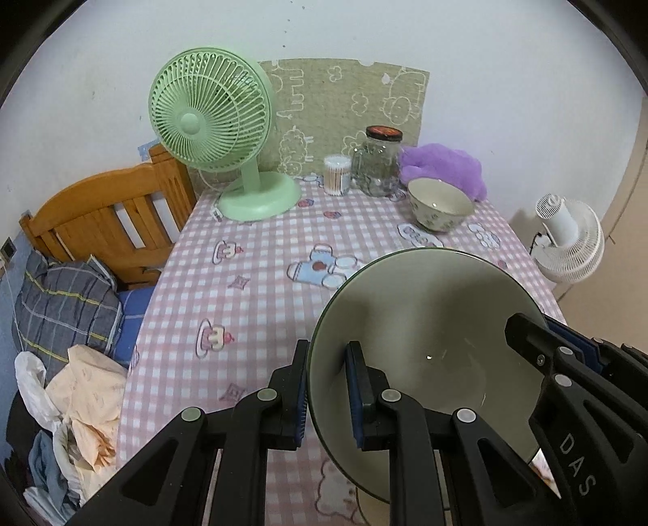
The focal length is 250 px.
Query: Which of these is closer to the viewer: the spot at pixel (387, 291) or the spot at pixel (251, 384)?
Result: The spot at pixel (387, 291).
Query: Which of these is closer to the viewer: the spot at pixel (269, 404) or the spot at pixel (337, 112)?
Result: The spot at pixel (269, 404).
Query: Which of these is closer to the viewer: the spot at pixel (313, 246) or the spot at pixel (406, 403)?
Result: The spot at pixel (406, 403).
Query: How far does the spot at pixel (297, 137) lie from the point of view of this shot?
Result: Approximately 0.478 m.
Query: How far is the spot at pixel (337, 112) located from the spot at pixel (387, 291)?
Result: Approximately 0.472 m.
